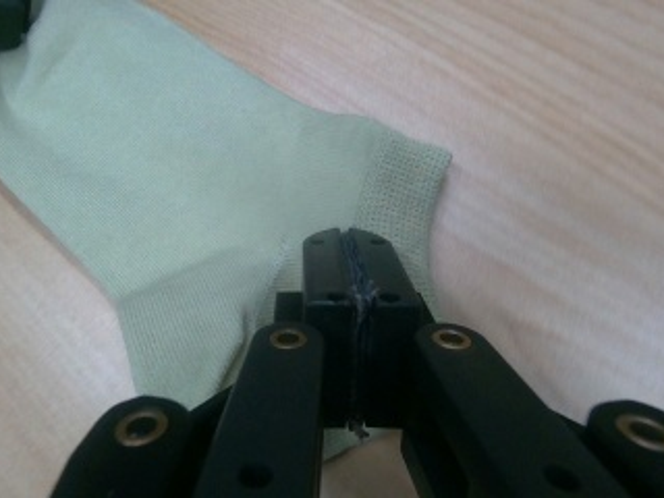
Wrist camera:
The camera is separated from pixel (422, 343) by 7.3 cm.
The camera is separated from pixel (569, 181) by 12.0 cm.
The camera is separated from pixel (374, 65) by 13.8 cm.
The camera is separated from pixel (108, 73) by 14.1 cm.
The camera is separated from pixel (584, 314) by 10.9 cm.
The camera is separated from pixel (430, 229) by 11.4 cm.
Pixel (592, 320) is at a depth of 10.8 cm.
